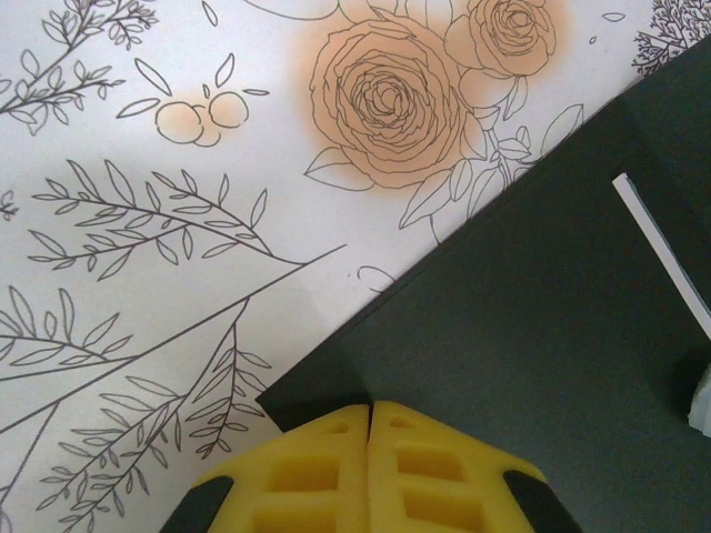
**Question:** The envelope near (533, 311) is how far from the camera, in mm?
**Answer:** 107

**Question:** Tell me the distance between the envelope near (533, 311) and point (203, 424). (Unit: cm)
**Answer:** 8.0

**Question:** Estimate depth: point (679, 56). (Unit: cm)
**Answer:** 12.7

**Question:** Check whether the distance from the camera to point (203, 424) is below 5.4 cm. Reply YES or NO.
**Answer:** NO

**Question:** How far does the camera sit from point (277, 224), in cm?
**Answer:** 9.4

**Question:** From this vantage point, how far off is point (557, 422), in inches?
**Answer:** 4.2

